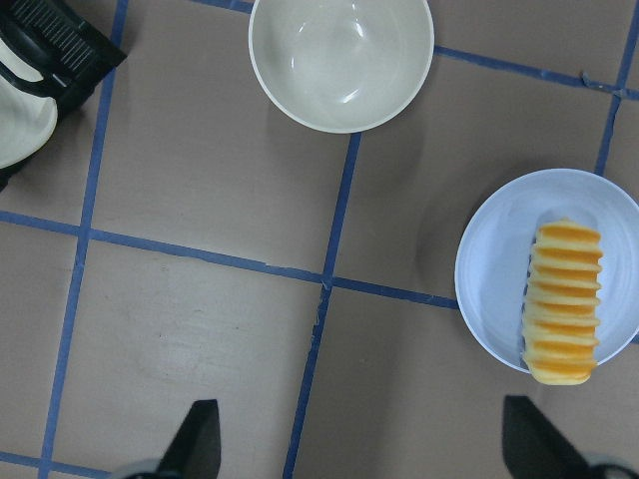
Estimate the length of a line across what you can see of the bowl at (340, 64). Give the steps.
True size ~ 14.5 cm
Edge pixels: (253, 66), (429, 66)
Size in the image = 429 - 253 = 176 px
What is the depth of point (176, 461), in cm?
11.2
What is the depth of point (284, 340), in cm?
46.2
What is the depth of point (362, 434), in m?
0.472
